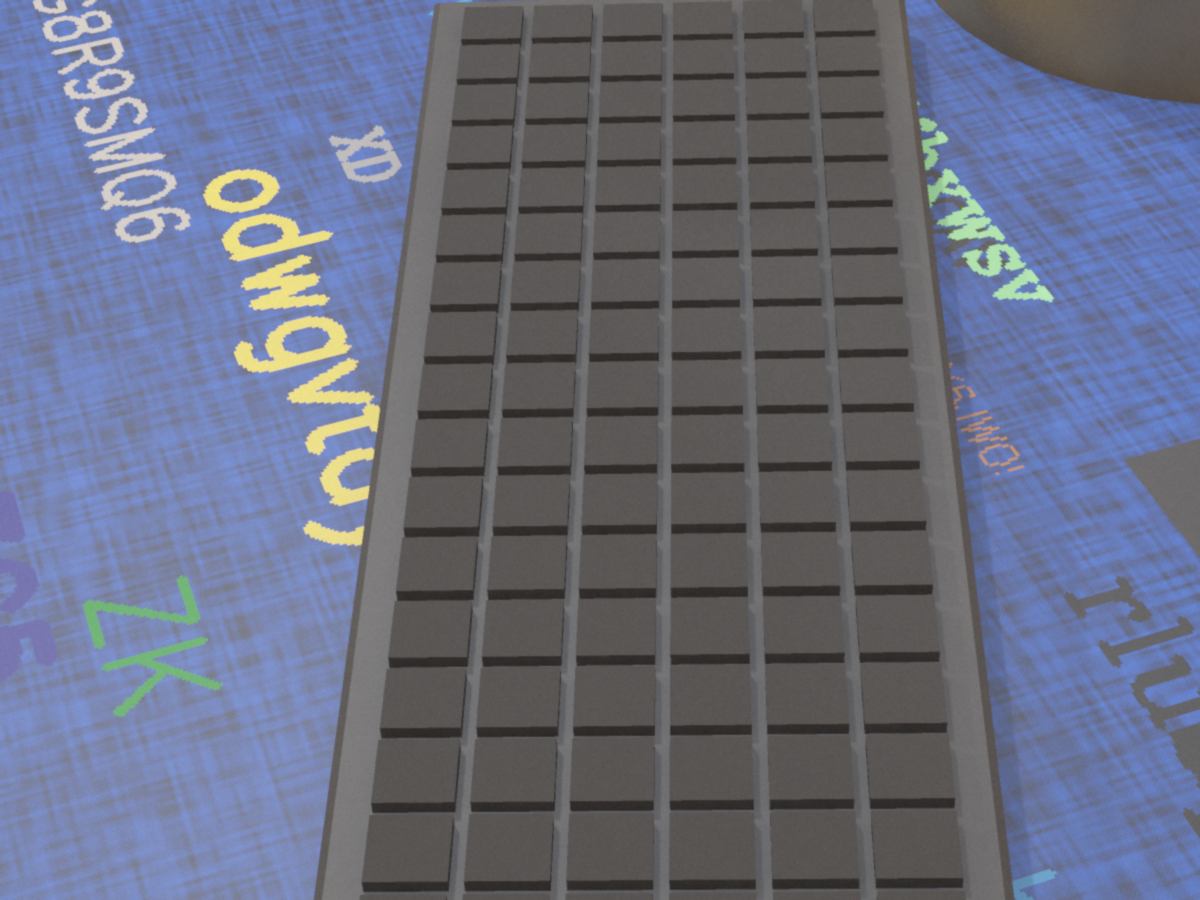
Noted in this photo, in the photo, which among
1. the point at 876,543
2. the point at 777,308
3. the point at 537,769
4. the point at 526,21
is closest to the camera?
the point at 537,769

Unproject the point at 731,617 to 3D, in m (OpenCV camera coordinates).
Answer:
(0.027, 0.034, 0.517)

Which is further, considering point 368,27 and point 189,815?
point 368,27

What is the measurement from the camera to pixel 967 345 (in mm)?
604

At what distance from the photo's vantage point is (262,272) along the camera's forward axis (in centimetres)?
63.7

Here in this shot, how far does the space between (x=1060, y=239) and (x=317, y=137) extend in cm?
19.9

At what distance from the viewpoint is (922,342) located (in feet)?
1.916

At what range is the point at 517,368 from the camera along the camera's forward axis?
0.578 meters

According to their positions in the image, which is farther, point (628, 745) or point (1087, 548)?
point (1087, 548)

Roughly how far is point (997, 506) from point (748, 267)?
8.9cm

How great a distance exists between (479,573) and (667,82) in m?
0.187

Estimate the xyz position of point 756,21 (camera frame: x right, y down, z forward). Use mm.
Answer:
(42, -115, 682)

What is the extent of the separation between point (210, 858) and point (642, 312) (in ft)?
0.558

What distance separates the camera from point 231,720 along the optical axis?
524 millimetres

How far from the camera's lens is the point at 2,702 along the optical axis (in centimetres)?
53.1

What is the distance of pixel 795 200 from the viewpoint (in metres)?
0.622

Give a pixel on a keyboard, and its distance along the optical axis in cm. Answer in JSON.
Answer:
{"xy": [666, 479], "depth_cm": 55.3}

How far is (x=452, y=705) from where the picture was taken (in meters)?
0.502
